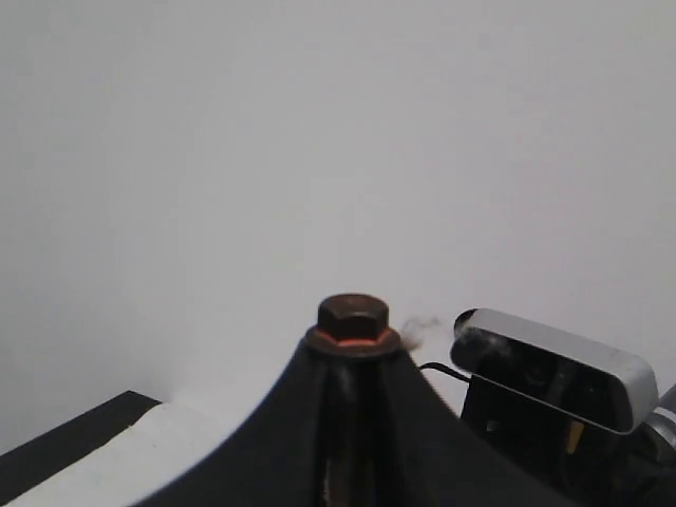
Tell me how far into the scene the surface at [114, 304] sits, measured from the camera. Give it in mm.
around 800 mm

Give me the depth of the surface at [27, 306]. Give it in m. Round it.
around 0.85 m

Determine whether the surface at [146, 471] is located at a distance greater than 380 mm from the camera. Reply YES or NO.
YES

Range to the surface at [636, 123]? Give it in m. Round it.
around 0.54 m

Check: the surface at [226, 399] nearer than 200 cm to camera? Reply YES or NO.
YES

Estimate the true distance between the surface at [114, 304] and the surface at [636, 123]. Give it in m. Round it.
around 0.73 m

